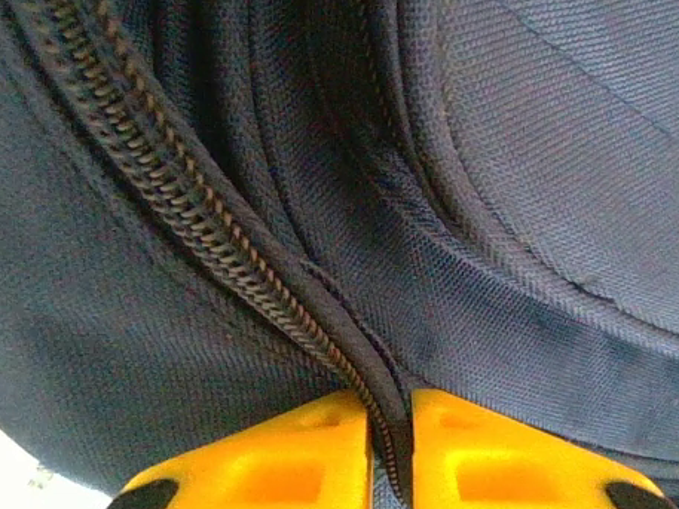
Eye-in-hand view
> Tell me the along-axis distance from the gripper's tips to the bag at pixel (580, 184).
0.025 m
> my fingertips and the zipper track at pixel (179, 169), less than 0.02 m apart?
No
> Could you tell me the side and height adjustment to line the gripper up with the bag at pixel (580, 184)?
Right: 0.033 m / up: 0.029 m
